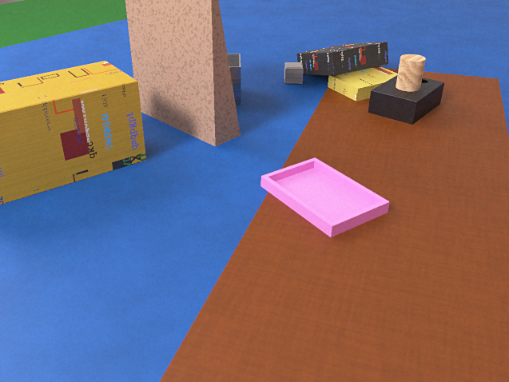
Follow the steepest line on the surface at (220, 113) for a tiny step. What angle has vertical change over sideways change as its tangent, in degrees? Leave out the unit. 90
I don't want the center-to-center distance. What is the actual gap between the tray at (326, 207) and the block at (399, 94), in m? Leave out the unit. 0.152
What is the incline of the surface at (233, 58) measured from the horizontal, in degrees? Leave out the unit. 90
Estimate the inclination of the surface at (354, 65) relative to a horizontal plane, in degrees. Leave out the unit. 74
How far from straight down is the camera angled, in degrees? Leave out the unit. 58
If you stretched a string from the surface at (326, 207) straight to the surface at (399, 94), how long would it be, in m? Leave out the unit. 0.221
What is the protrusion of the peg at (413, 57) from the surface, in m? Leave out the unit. 0.035
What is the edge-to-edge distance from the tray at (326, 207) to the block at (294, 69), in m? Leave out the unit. 0.227
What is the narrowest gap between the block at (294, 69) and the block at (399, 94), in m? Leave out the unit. 0.112
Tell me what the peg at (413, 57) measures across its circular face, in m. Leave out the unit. 0.027
